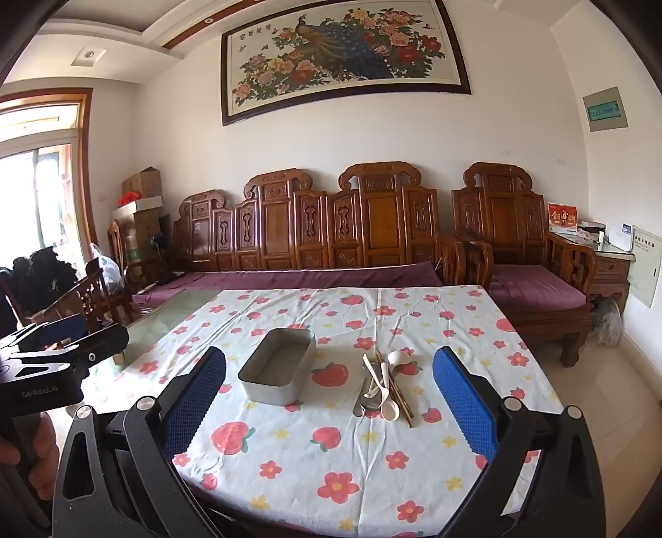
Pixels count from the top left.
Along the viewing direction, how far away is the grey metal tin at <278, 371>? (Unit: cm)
54.4 centimetres
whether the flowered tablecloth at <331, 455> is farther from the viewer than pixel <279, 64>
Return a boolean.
False
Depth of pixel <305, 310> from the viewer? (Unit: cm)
83.3 centimetres
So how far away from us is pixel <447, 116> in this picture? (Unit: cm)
125.0 centimetres
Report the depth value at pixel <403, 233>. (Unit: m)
1.475 metres
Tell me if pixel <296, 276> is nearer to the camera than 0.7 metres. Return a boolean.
False
